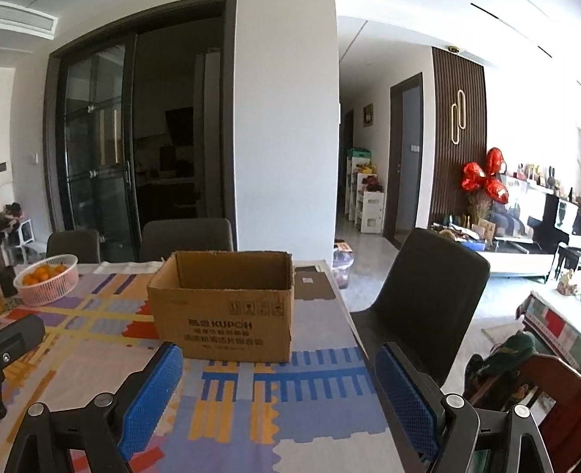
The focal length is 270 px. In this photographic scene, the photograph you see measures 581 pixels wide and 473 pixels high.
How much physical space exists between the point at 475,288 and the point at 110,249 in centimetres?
220.8

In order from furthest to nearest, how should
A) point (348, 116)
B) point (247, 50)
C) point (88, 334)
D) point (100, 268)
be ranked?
point (348, 116), point (247, 50), point (100, 268), point (88, 334)

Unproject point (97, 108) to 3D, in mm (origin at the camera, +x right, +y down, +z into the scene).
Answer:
(-1355, -975, 1413)

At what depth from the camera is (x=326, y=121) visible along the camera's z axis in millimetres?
1448

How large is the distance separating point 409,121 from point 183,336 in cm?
365.8

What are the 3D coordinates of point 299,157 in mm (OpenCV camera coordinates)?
(53, -455, 1503)

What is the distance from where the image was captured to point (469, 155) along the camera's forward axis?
2.194 metres

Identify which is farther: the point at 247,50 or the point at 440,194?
the point at 440,194

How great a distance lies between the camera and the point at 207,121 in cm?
158.2

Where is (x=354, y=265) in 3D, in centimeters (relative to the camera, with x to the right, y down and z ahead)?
(66.1, 29.1, 269.6)

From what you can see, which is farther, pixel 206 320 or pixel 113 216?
pixel 113 216

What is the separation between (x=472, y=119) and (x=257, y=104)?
217.6cm

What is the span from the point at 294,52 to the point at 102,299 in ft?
5.012

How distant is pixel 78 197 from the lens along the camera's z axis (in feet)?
5.258

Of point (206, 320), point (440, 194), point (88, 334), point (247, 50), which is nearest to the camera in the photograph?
point (206, 320)

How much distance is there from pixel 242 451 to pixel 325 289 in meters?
0.476

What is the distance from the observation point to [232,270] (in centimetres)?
51.9

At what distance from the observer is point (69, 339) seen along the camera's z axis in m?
0.418

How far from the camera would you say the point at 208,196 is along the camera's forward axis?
5.754ft

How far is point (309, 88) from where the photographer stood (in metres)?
1.381

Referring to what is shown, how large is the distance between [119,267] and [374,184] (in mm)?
3580

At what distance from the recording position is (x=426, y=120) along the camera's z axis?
2.310 metres

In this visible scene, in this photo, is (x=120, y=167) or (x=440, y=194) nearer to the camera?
(x=120, y=167)
